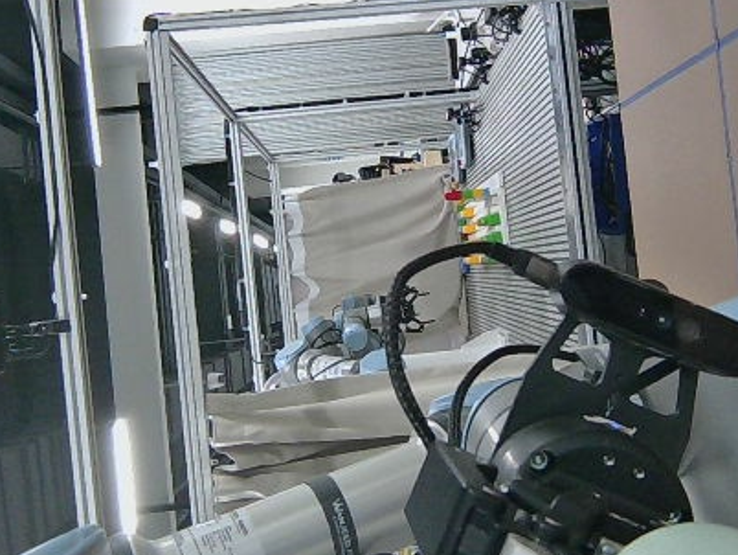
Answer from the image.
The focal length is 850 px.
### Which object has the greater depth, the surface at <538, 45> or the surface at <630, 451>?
The surface at <538, 45>

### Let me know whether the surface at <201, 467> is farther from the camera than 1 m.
Yes

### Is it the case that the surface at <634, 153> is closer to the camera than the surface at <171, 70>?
Yes

